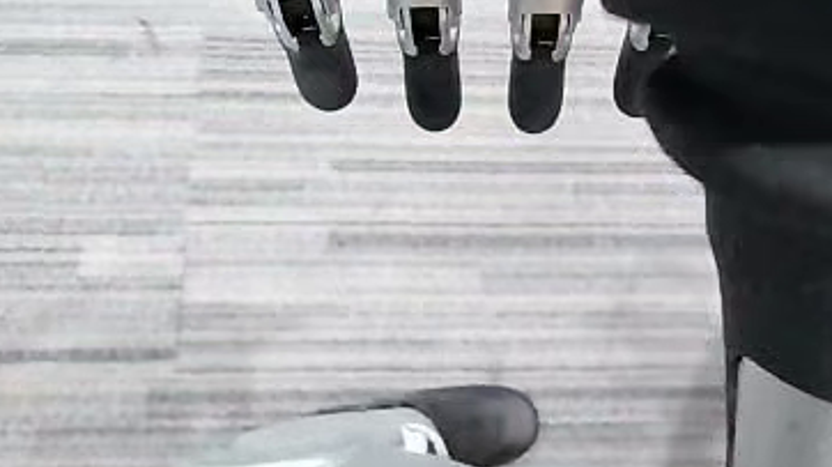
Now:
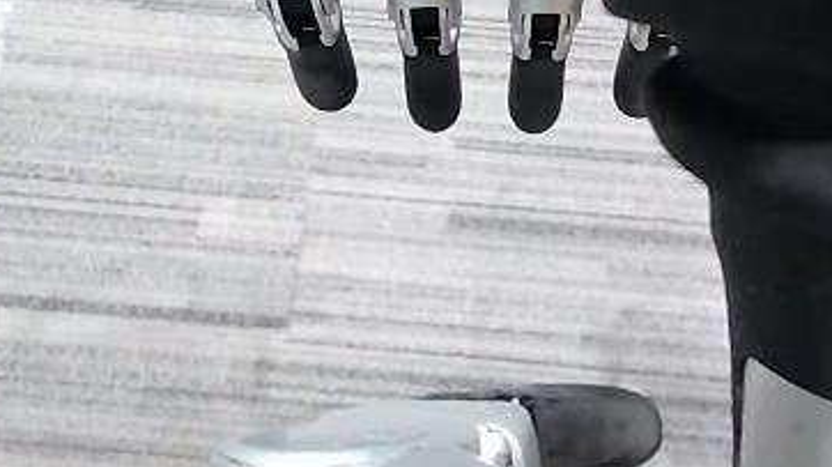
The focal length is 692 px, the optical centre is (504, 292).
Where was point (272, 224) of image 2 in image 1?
[153, 258]
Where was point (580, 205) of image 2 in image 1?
[452, 216]
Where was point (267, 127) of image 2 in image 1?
[142, 163]
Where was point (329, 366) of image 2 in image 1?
[220, 392]
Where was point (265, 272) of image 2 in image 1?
[150, 306]
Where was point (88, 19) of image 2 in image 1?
out of view
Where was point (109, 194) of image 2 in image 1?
out of view
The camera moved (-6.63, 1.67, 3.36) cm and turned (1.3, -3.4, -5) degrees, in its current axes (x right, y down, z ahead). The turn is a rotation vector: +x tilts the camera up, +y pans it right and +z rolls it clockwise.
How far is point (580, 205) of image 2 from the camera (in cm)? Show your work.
Same point in image 1: (452, 216)
Lens distortion: small
With the camera's turn undone = (452, 216) rotated by (-1.3, 3.4, 5) degrees = (499, 230)
Parallax in x = 499 − 580 = -81 px
Pixels from centre = 499 − 504 = -5 px
Depth = (focal length × move right − pixels from centre × move ahead) ÷ parallax = (692 × (-6.63) − (-5) × 3.36) ÷ (-81) = (-4587.96 − (-16.8)) ÷ (-81) = -4571.16 ÷ (-81) = 56.4 cm
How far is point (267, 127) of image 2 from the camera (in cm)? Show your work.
Same point in image 1: (142, 163)
Lens distortion: small
With the camera's turn undone = (142, 163) rotated by (-1.3, 3.4, 5) degrees = (206, 154)
Parallax in x = 206 − 267 = -61 px
Pixels from centre = 206 − 504 = -298 px
Depth = (focal length × move right − pixels from centre × move ahead) ÷ parallax = (692 × (-6.63) − (-298) × 3.36) ÷ (-61) = (-4587.96 − (-1001.28)) ÷ (-61) = -3586.68 ÷ (-61) = 58.8 cm
